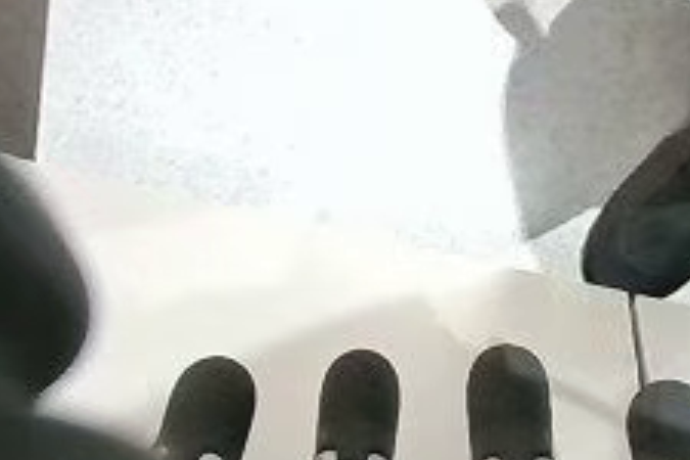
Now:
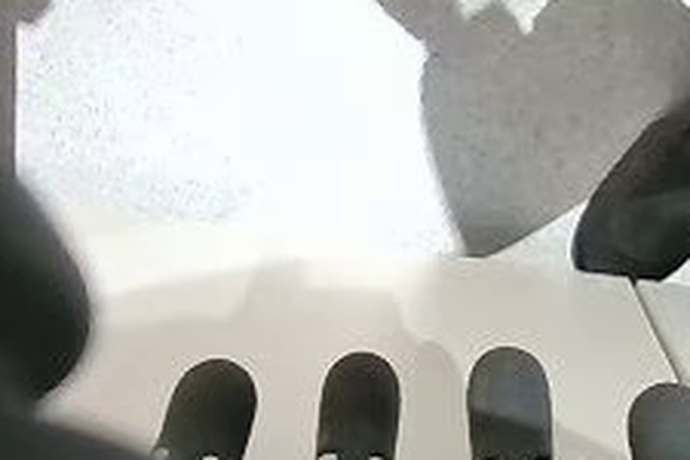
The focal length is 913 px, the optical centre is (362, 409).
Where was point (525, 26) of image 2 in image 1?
[545, 29]
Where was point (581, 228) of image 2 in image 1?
[590, 238]
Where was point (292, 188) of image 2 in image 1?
[307, 173]
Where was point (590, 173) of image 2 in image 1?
[603, 182]
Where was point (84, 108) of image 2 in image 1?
[109, 78]
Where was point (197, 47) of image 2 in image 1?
[225, 26]
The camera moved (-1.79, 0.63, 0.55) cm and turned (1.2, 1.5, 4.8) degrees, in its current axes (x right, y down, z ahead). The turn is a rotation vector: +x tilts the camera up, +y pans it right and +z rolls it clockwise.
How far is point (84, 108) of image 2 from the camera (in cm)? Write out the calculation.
In image 1: (109, 78)
Lens distortion: small
With the camera's turn undone = (109, 78) rotated by (-1.2, -1.5, -4.8) degrees = (59, 120)
Shift in x = 59 - 84 = -25 px
Pixels from centre = 59 - 362 = -303 px
Depth = (focal length · move right - pixels from centre · move ahead) / shift = (913 · (-1.79) - (-303) · 0.55) / (-25) = (-1634.27 - (-166.65)) / (-25) = -1467.62 / (-25) = 58.7 cm
